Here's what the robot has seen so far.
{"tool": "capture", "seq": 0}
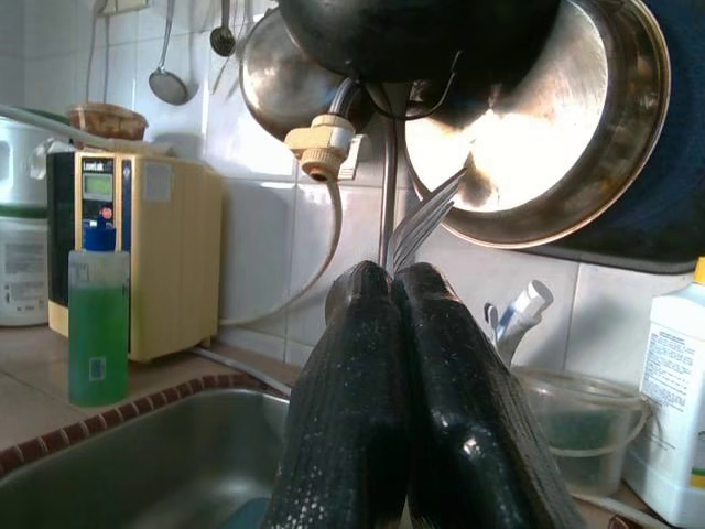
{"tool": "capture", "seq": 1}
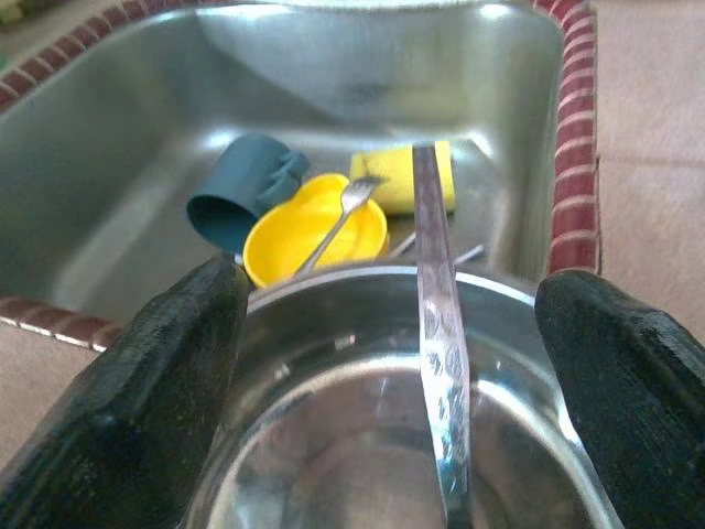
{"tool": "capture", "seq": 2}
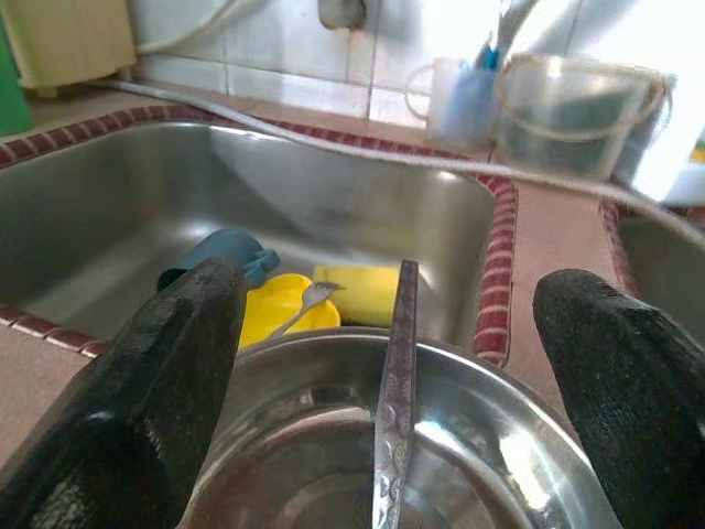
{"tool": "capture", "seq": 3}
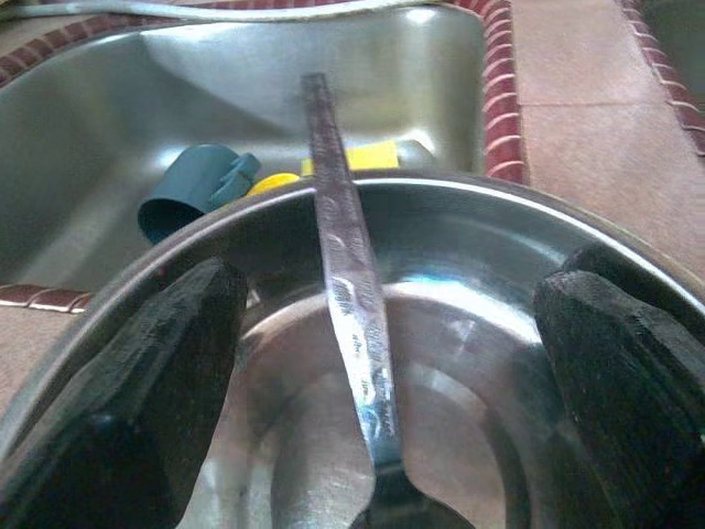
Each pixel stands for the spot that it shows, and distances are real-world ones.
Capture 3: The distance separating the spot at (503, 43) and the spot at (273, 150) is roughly 26.9 cm.
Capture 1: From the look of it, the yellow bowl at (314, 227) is 34.8 cm from the camera.
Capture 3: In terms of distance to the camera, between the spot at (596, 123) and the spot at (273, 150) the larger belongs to the spot at (273, 150).
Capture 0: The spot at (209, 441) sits 57.7 cm from the camera.
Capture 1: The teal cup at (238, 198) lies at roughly 35.0 cm from the camera.
